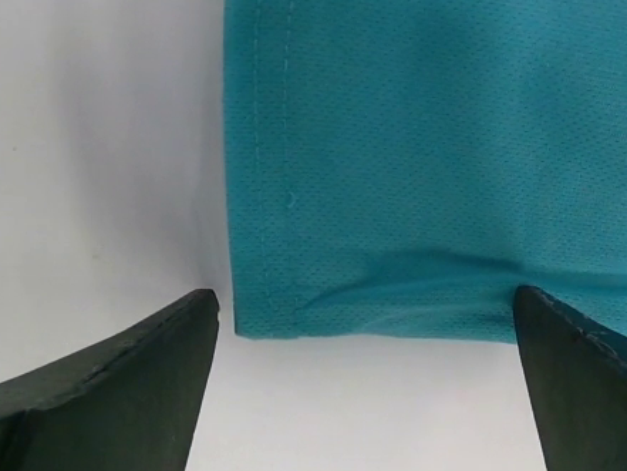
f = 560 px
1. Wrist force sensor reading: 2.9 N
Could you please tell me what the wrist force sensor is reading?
2.9 N
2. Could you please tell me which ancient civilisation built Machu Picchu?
Machu Picchu was built by the Inca civilisation.
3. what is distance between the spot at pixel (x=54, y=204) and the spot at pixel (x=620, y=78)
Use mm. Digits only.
146
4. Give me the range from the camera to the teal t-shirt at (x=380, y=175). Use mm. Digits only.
139
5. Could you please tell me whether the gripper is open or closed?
It is open.
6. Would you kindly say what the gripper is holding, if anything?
Nothing appears to be held.
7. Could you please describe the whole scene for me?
A piece of teal fabric with a fine textured weave and a stitched edge lies on a plain, whitish surface. There are some soft wrinkles near its lower edge. Two dark gripper fingers reach in from the lower left and lower right.
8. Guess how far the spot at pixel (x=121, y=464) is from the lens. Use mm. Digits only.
98
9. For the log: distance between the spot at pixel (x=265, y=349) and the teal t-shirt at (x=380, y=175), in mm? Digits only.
62
